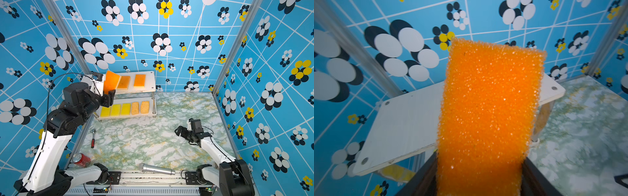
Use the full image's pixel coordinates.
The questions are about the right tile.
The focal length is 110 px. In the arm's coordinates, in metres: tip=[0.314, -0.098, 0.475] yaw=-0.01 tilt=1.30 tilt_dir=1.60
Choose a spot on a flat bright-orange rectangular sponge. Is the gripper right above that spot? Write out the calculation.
Flat bright-orange rectangular sponge: pixel (489, 110)
Going straight down, the gripper lands at: (477, 154)
Error right in the image ≈ 0.015 m
Error up in the image ≈ 0.009 m
Image right, in the arm's axes = (cos(yaw), sin(yaw)) = (cos(-0.01), sin(-0.01)) = (1.000, -0.010)
Image up, in the arm's axes = (-sin(yaw), cos(yaw)) = (0.010, 1.000)
Move = error right × image right + error up × image up = 0.015 × (1.000, -0.010) + 0.009 × (0.010, 1.000) = (0.015, 0.009) m
New position = tip + move = (0.314, -0.098) + (0.015, 0.009) = (0.329, -0.089) m
Length of the move = √(0.015² + 0.009²) = 0.017 m
Lined up (within 0.02 m)? 0.017 < 0.02, so yes
